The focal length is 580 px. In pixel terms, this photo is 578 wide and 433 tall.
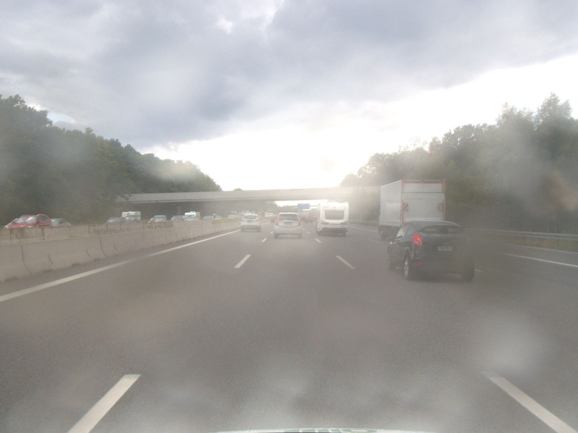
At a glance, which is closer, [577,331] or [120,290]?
[577,331]

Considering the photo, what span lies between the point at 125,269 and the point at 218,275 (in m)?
3.26

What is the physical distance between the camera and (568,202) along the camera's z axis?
1507 inches

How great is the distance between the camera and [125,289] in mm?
12612

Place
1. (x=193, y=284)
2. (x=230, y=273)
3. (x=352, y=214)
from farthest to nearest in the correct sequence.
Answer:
(x=352, y=214) → (x=230, y=273) → (x=193, y=284)

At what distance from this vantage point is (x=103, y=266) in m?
17.9

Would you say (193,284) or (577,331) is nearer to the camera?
(577,331)

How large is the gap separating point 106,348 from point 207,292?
5.20m

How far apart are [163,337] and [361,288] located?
250 inches

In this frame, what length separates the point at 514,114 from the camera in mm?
69879

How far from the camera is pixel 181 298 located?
37.3ft

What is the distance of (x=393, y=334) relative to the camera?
7.89 metres

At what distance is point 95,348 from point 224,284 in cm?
660

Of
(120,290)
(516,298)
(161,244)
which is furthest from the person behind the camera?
(161,244)

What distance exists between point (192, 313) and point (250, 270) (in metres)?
7.71

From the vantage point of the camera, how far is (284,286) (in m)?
13.3

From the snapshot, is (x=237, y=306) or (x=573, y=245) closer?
(x=237, y=306)

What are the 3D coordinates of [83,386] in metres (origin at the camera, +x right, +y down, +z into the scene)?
(-1.89, 1.49, 5.41)

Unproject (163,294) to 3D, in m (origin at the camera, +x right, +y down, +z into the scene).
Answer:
(-2.52, 1.50, 11.78)

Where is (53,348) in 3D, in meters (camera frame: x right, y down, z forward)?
(-2.76, 1.48, 6.91)

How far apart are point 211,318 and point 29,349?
2884 mm

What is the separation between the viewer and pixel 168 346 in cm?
713

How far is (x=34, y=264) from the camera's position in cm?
1471
